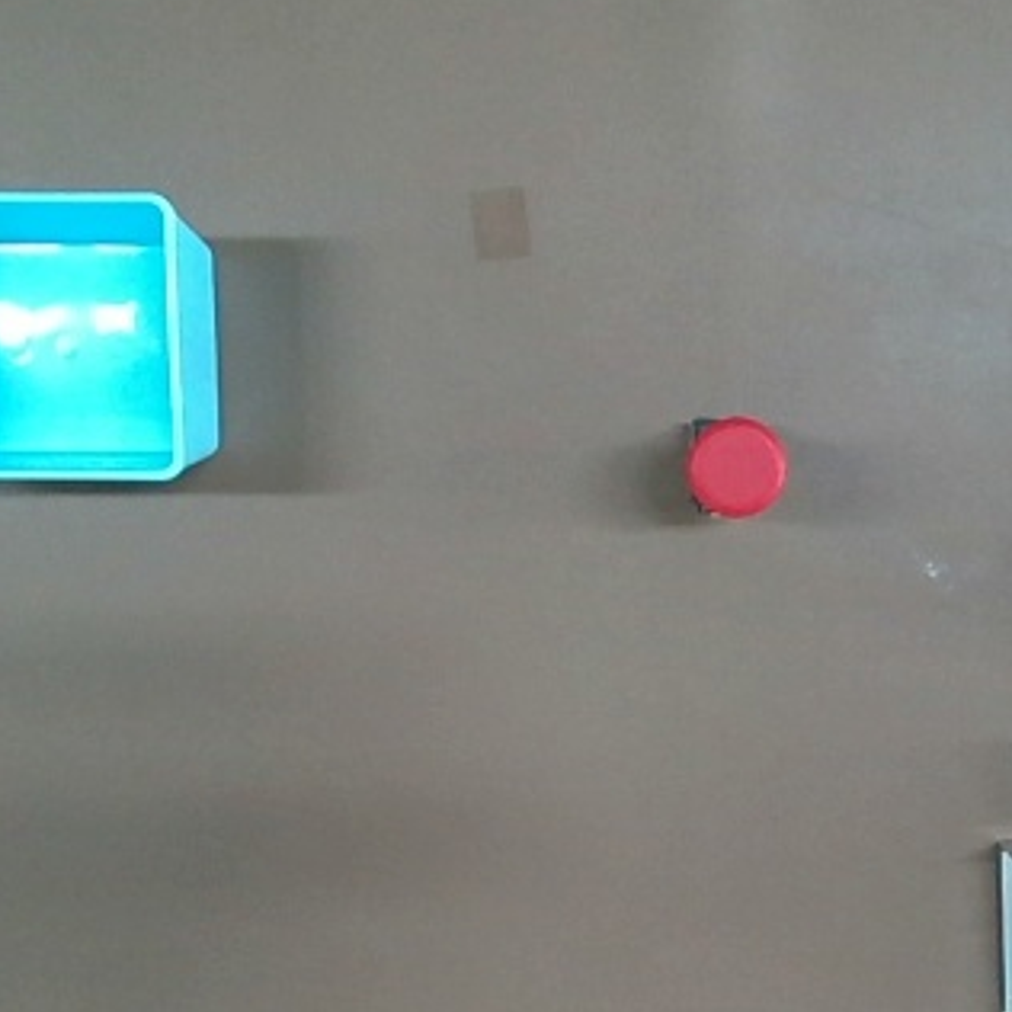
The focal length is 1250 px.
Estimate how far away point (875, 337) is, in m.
0.545
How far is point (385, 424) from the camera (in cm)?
54.8
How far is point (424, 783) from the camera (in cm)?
57.3
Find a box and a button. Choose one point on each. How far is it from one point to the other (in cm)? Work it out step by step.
Box: pixel (4, 337), depth ≈ 53.9 cm
Button: pixel (738, 469), depth ≈ 47.8 cm
Offset across the image ≈ 32.1 cm
Depth offset = 53.9 − 47.8 = 6.1 cm
Total distance = √(offset across the image² + depth offset²) = √(32.1² + 6.1²) = 32.7 cm
